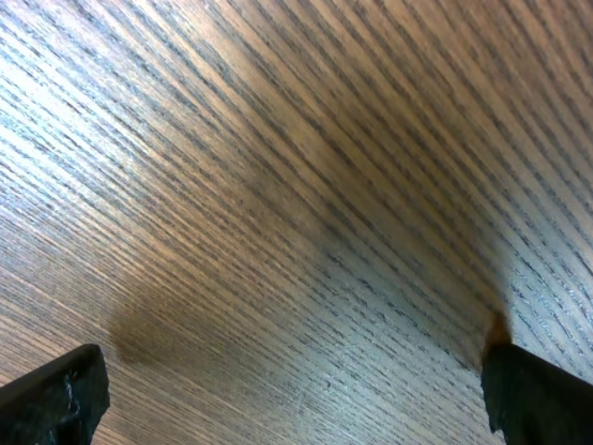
range to the spot at pixel column 113, row 25:
2.7 inches
the spot at pixel column 484, row 184 depth (from camera):
3.0 inches
straight-line distance the spot at pixel column 588, row 147 to the spot at pixel column 484, row 184:
0.8 inches
spatial distance the spot at pixel column 66, row 299 to the spot at pixel column 122, row 263:
0.8 inches
the spot at pixel column 122, row 263 camera range:
3.6 inches
depth at the spot at pixel column 588, row 147:
2.8 inches
measured depth of the spot at pixel column 66, row 299:
3.8 inches
